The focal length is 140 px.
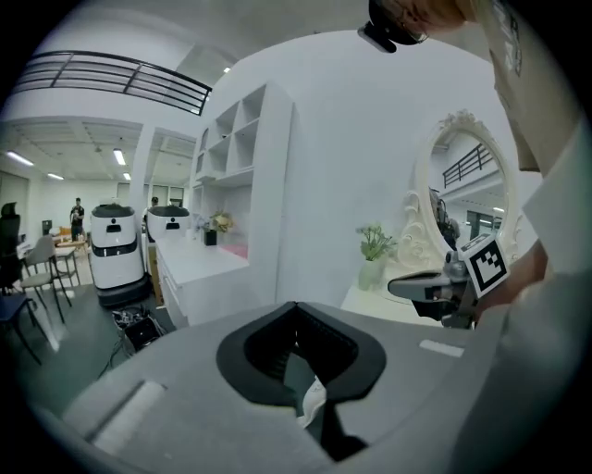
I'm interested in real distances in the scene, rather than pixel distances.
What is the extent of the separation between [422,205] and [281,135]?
2.779 ft

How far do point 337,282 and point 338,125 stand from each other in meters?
0.888

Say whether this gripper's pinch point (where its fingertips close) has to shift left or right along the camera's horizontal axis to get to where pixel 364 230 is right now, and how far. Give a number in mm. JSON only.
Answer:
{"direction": "right", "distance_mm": 265}

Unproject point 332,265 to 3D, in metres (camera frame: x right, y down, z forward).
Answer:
(0.202, 0.163, 0.733)

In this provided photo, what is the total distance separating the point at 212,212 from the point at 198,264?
61.3 centimetres

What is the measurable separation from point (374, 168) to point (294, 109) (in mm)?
728

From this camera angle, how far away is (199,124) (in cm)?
188.7

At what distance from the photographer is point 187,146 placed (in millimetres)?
2148

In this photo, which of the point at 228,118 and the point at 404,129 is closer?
the point at 404,129

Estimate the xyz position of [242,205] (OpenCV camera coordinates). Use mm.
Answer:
(-402, -226, 1021)

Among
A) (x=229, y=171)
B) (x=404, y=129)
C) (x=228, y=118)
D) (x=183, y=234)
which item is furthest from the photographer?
(x=183, y=234)

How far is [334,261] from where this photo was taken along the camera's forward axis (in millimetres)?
724

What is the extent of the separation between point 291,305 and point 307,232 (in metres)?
0.716

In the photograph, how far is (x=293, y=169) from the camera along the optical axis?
2.731 feet

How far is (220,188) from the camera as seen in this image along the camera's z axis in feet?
3.635

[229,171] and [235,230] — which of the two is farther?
[235,230]

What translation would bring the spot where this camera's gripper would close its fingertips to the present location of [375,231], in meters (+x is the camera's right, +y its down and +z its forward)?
(0.295, -0.066, 0.378)

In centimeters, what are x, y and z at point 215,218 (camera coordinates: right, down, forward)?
(-62.4, -13.7, 100.8)

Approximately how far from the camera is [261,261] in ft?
2.596

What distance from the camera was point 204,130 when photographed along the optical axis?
3.469 feet

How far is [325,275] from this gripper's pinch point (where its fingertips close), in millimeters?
689

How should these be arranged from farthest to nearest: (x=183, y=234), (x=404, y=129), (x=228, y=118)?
(x=183, y=234), (x=228, y=118), (x=404, y=129)

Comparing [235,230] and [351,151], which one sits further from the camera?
[235,230]

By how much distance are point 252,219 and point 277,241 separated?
25.4 cm

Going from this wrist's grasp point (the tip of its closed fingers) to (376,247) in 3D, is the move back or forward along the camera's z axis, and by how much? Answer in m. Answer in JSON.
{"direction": "forward", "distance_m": 0.373}

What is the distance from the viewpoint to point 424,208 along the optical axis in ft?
1.429

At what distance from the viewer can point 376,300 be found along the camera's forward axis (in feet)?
1.451
